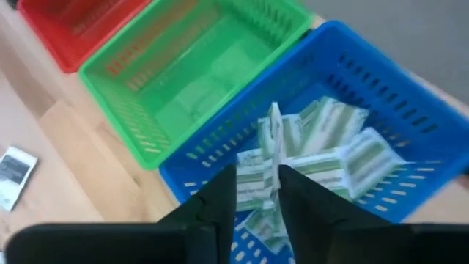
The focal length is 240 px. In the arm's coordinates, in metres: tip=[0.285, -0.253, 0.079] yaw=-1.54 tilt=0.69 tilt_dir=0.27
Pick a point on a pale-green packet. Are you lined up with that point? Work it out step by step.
Pale-green packet: at (272, 143)
Going straight down, the gripper lands at: (267, 185)
Offset right in the image: about 0.005 m
Offset up in the image: about 0.030 m
Image right, in the arm's axes = (cos(yaw), sin(yaw)) = (cos(-1.54), sin(-1.54)) = (0.031, -1.000)
Image up, in the arm's axes = (-sin(yaw), cos(yaw)) = (1.000, 0.031)
Move = offset right * image right + offset up * image up = 0.005 * (0.031, -1.000) + 0.030 * (1.000, 0.031) = (0.030, -0.004) m
Goal = tip + move = (0.285, -0.253) + (0.030, -0.004) = (0.315, -0.257) m
Distance to move = sqrt(0.030^2 + (-0.004)^2) = 0.030 m
Lined up (within 0.02 m)? 0.030 >= 0.02, so no
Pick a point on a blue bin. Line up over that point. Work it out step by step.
Blue bin: at (366, 66)
Going straight down, the gripper lands at: (267, 185)
Offset right in the image: about 0.068 m
Offset up in the image: about 0.073 m
Image right, in the arm's axes = (cos(yaw), sin(yaw)) = (cos(-1.54), sin(-1.54)) = (0.031, -1.000)
Image up, in the arm's axes = (-sin(yaw), cos(yaw)) = (1.000, 0.031)
Move = offset right * image right + offset up * image up = 0.068 * (0.031, -1.000) + 0.073 * (1.000, 0.031) = (0.075, -0.066) m
Goal = tip + move = (0.285, -0.253) + (0.075, -0.066) = (0.360, -0.319) m
Distance to move = sqrt(0.075^2 + (-0.066)^2) = 0.100 m
Lined up before the move (within 0.02 m)? 0.100 >= 0.02, so no
